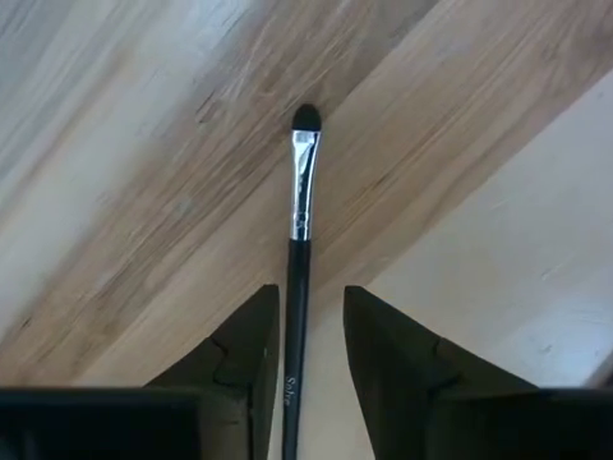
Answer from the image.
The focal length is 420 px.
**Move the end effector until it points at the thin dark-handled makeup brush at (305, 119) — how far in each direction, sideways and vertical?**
0.2 cm left; 4.6 cm up

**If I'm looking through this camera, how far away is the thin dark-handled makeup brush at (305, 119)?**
11.1 cm

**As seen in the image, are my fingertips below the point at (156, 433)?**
no

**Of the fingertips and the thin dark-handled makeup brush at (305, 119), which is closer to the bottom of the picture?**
the fingertips

